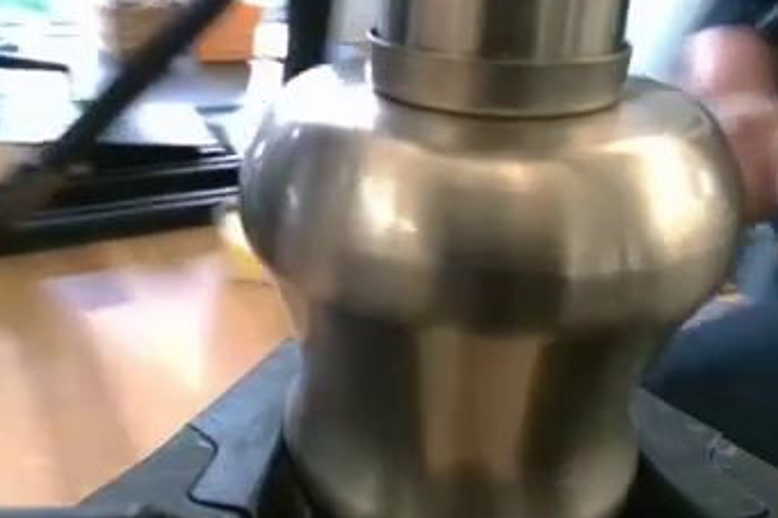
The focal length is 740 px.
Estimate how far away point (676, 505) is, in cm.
6.2
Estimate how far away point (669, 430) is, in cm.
7.4
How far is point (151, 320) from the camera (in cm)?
50.8
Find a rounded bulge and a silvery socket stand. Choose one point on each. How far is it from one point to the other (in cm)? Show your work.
Rounded bulge: pixel (434, 217), depth ~ 5.5 cm
Silvery socket stand: pixel (489, 211), depth ~ 5.4 cm
Offset across the image ~ 0.4 cm
Depth offset = 5.5 - 5.4 = 0.1 cm
Total distance = sqrt(offset across the image**2 + depth offset**2) = sqrt(0.4**2 + 0.1**2) = 0.4 cm
